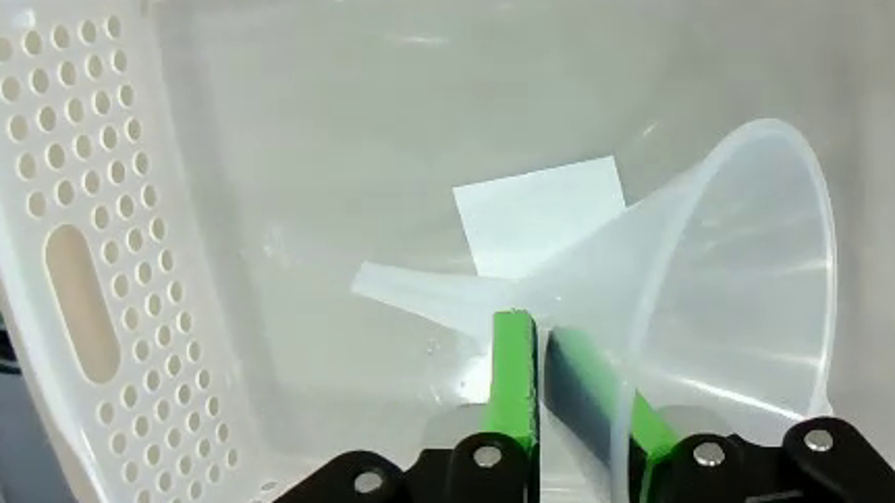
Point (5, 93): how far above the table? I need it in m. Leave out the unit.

0.069

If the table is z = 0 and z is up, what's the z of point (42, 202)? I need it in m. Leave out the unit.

0.065

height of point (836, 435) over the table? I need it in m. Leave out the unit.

0.108

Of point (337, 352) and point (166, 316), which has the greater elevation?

point (166, 316)

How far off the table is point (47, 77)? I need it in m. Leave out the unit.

0.053

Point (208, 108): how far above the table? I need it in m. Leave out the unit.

0.000

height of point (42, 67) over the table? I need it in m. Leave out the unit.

0.055

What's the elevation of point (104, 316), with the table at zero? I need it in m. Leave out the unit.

0.053

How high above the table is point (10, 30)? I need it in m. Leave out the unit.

0.064

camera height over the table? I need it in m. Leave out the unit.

0.208

